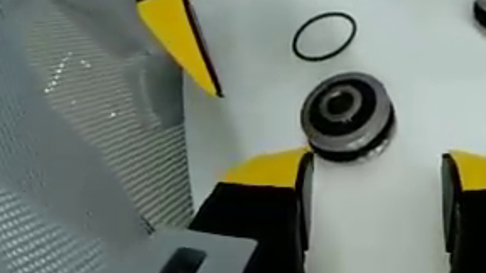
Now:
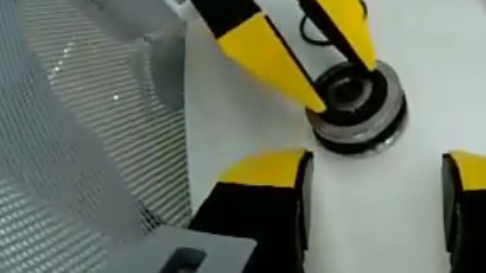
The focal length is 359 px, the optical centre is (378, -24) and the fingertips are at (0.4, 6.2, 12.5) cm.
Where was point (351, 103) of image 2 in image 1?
[343, 114]
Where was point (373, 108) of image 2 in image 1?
[363, 118]
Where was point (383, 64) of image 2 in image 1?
[372, 78]
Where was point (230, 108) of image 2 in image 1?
[229, 122]
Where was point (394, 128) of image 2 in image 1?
[383, 137]
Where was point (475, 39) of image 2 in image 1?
[459, 51]
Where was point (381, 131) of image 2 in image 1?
[371, 139]
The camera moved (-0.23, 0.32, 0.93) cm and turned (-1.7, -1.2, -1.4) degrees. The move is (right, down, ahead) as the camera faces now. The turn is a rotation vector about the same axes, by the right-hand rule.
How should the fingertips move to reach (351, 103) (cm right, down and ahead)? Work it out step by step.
Same point in image 1: (343, 114)
Lens distortion: small
Without the rotation = (343, 114) rotated by (1.7, 1.2, 1.4) degrees = (348, 101)
Shift in x = 348 − 351 = -3 px, too small to triangulate
Estimated depth ≈ 13.3 cm
Right of the camera ≈ -1.0 cm
Down from the camera ≈ 5.0 cm
Offset = (right, down, depth) − fingertips = (-1.0, 5.0, 13.3) − (0.4, 6.2, 12.5) = (-1.4, -1.2, 0.8) cm
Between the fingers? maybe
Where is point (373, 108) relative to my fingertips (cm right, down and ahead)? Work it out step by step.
Same point in image 1: (363, 118)
Lens distortion: small
Without the rotation = (363, 118) rotated by (1.7, 1.2, 1.4) degrees = (367, 105)
Shift in x = 367 − 373 = -6 px, too small to triangulate
Estimated depth ≈ 13.1 cm
Right of the camera ≈ -0.2 cm
Down from the camera ≈ 5.1 cm
Offset = (right, down, depth) − fingertips = (-0.2, 5.1, 13.1) − (0.4, 6.2, 12.5) = (-0.6, -1.1, 0.6) cm
Between the fingers? maybe
